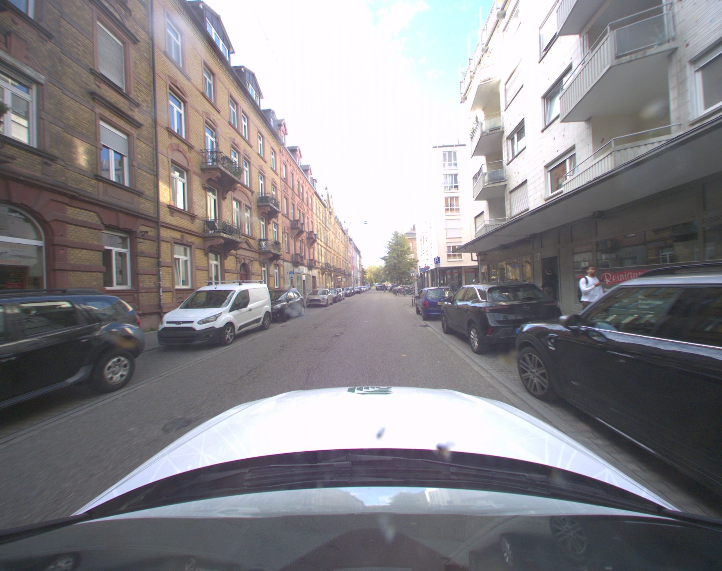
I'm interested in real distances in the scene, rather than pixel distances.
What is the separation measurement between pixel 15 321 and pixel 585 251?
1474 centimetres

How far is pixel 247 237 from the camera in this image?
18859 millimetres

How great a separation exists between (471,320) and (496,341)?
90 cm

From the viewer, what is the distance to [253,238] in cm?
1968

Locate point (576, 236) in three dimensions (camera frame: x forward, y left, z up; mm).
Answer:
(9904, -7698, 1698)

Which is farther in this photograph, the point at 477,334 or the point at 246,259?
the point at 246,259

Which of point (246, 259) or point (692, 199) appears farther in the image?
point (246, 259)

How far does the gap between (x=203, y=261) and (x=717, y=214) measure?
1805 centimetres

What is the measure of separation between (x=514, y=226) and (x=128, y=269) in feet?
50.0

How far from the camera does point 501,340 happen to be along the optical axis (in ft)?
17.6

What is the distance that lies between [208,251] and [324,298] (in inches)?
370

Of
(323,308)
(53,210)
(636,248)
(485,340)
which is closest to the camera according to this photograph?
(485,340)

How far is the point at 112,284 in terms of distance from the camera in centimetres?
1108

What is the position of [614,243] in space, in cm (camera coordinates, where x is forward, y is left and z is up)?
(1039, -954, 153)

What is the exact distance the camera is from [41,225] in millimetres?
7470

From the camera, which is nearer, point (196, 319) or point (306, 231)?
point (196, 319)

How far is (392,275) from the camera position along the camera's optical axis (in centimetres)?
5414

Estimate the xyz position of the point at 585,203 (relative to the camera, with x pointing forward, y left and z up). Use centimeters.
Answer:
(790, -643, 233)

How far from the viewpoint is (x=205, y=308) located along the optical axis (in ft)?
25.4

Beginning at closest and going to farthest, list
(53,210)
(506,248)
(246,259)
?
(53,210), (506,248), (246,259)

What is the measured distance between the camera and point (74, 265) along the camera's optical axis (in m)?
8.13

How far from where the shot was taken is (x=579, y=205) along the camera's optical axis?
26.5 feet

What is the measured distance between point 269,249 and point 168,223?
10.9 metres
